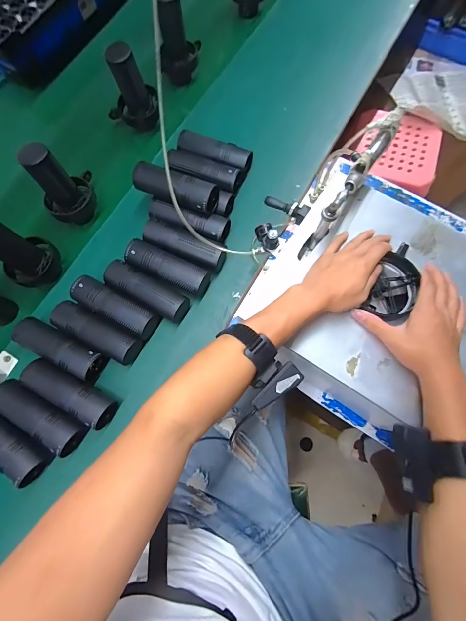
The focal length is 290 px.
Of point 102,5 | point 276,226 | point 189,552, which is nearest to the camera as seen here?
point 189,552

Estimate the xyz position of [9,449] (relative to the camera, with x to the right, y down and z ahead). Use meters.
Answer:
(-0.357, 0.223, 0.464)

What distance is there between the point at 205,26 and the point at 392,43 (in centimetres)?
53.2

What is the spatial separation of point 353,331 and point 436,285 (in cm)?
12.6

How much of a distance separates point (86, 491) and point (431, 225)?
0.547 metres

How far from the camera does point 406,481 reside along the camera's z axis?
11.87 inches

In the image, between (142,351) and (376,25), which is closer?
(142,351)

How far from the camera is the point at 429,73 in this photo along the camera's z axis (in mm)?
1221

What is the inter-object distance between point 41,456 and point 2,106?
0.888 m

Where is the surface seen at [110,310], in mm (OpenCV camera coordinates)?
(-225, 0, 536)

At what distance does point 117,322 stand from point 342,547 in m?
0.498

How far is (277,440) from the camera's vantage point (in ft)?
1.792

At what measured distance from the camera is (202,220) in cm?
57.2

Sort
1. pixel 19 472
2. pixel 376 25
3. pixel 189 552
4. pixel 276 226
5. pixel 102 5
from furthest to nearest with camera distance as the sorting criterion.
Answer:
pixel 102 5 > pixel 376 25 > pixel 276 226 > pixel 19 472 > pixel 189 552

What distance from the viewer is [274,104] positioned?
0.726 meters

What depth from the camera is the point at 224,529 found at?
1.377ft

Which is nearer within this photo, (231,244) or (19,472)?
(19,472)

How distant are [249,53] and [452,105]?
0.924 meters

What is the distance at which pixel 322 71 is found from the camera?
733 millimetres

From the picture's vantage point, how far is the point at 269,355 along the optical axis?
34.1 cm

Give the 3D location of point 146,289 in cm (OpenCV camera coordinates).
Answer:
(-16.0, -4.0, 53.9)

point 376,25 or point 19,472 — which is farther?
point 376,25

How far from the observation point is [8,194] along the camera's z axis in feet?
2.168
